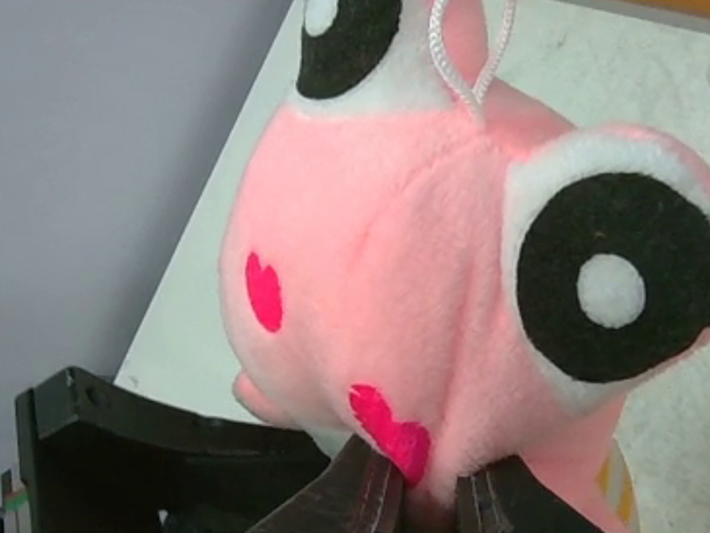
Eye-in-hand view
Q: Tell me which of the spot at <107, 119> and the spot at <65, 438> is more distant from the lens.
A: the spot at <107, 119>
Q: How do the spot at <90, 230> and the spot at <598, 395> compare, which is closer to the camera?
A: the spot at <598, 395>
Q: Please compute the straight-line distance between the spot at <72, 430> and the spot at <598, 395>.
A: around 0.137 metres
